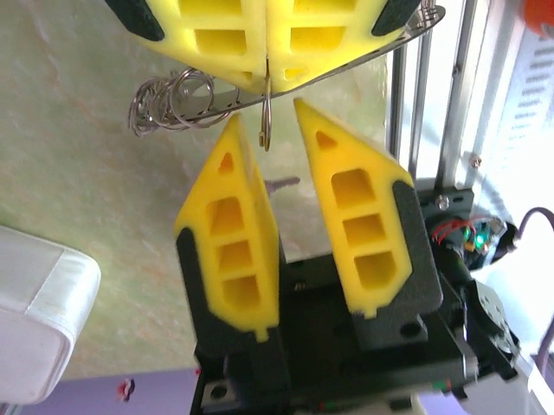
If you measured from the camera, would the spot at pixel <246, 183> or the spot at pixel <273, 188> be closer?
the spot at pixel <246, 183>
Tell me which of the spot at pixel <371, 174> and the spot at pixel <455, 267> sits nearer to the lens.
the spot at pixel <371, 174>
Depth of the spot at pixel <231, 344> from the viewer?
0.104 m
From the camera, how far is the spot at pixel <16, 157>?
0.316 m
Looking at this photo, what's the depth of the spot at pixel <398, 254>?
0.094 m
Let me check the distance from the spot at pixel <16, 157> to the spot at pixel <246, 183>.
0.325 m
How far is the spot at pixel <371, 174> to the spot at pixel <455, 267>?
0.314 m
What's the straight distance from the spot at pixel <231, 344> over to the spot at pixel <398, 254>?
0.057 m
